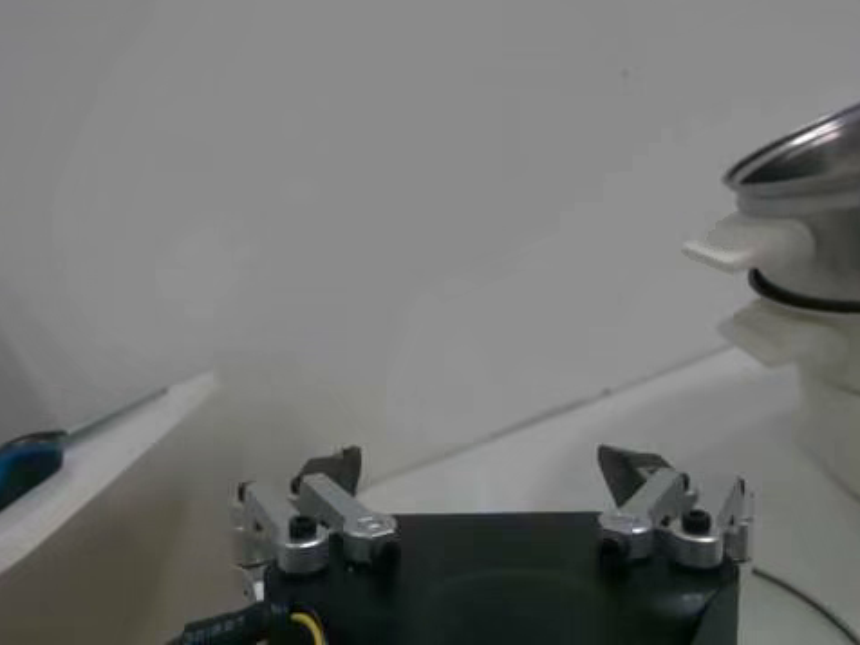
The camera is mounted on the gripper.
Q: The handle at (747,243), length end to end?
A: approx. 0.074 m
